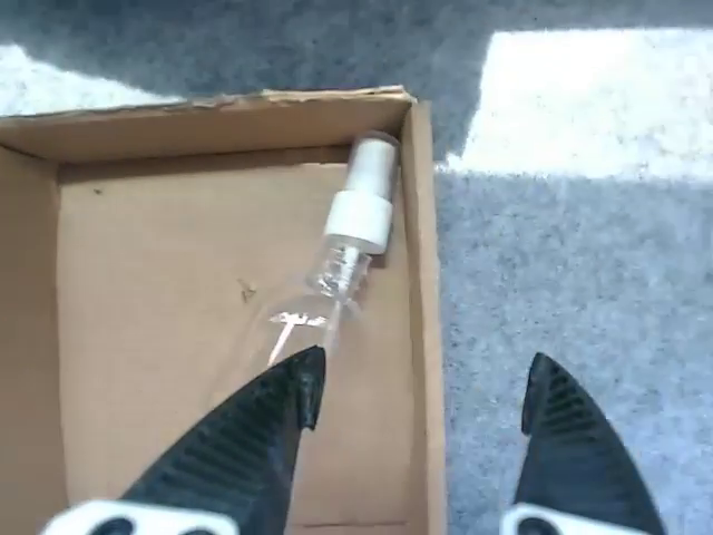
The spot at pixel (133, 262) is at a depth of 19.9 cm.
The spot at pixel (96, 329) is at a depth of 20.0 cm.
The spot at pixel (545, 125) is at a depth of 18.9 cm.
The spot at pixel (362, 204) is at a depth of 17.5 cm.
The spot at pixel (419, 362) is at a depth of 17.3 cm.
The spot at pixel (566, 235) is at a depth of 18.9 cm.
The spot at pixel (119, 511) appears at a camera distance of 7.2 cm.
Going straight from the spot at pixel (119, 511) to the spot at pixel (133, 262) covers 14.4 cm.
